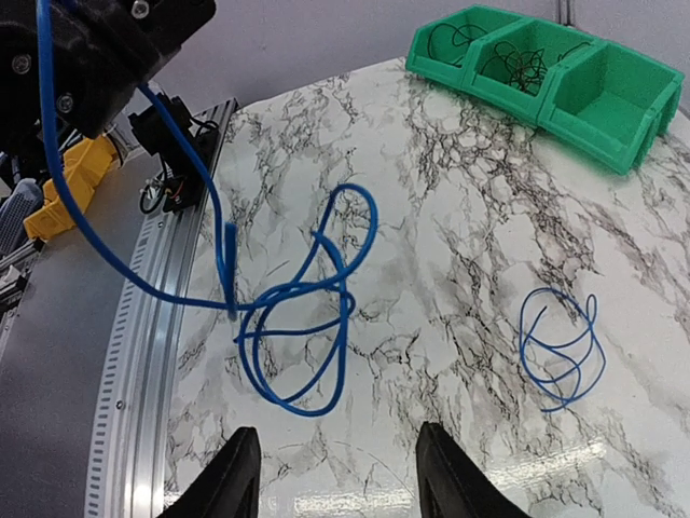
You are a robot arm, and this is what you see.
the point at (383, 233) distance to camera: 0.375 metres.
distance camera to the point at (40, 267): 0.618 metres.
the point at (380, 384) depth from viewpoint: 0.285 metres.
camera-to-point at (356, 400) distance: 0.282 metres.
measured depth of the point at (240, 422): 0.299 metres.
extra depth of the point at (540, 16) over the point at (456, 338): 0.296 metres.
